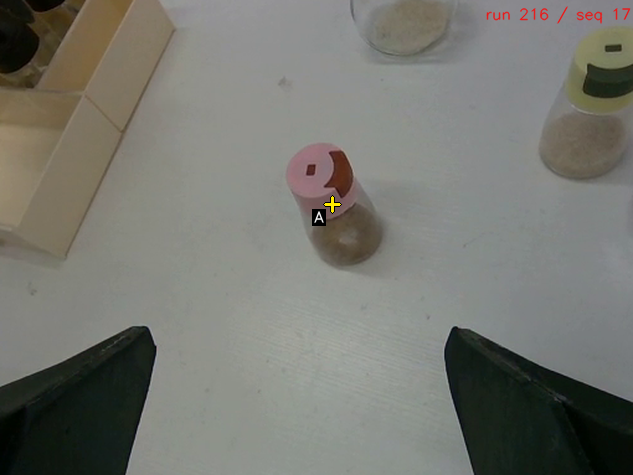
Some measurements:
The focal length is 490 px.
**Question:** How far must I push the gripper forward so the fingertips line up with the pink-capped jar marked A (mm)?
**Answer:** 184 mm

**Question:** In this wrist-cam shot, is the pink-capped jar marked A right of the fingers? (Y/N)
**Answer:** Y

